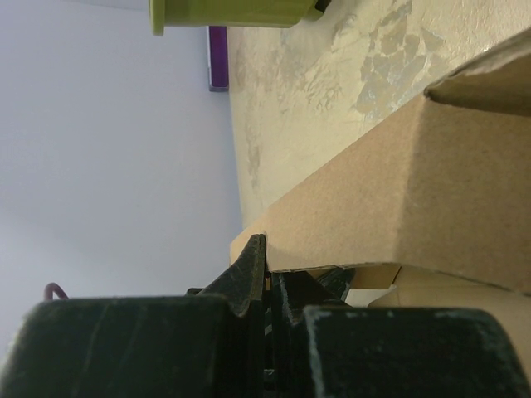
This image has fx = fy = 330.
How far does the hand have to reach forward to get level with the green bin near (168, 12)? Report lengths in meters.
0.220
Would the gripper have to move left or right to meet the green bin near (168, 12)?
left
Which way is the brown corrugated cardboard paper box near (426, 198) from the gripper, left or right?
right
